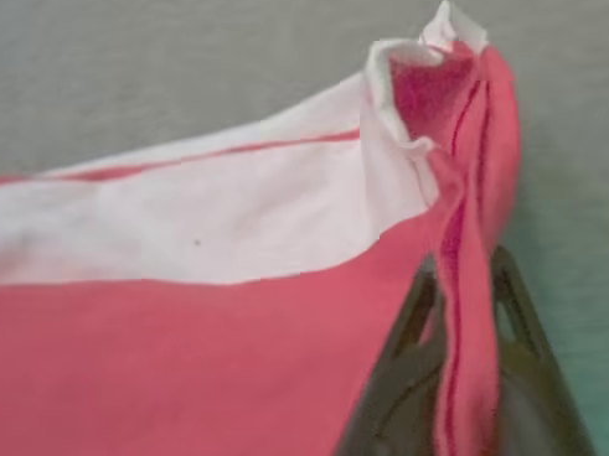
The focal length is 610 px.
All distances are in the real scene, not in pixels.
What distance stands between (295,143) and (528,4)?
9.6cm

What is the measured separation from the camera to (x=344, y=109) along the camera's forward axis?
179 millimetres

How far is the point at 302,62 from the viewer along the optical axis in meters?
0.209

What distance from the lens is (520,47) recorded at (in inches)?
7.38

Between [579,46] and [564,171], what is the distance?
5.1 centimetres

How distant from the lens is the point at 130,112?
0.708 feet

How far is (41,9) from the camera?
0.886 feet

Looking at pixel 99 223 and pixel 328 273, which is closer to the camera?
pixel 328 273

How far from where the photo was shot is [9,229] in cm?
19.6

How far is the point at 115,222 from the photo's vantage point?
189mm

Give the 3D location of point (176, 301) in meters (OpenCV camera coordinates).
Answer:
(-0.031, 0.019, 0.169)

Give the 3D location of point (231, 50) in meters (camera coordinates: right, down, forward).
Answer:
(-0.024, -0.061, 0.222)

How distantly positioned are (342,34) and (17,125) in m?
0.110

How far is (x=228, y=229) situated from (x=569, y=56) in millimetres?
116

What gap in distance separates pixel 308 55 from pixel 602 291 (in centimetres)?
12.5

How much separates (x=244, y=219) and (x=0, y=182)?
0.081 meters

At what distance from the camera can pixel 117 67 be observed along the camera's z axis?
232 millimetres

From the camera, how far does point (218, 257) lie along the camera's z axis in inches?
6.87

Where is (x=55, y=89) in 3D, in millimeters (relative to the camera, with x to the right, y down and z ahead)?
(-82, -47, 233)
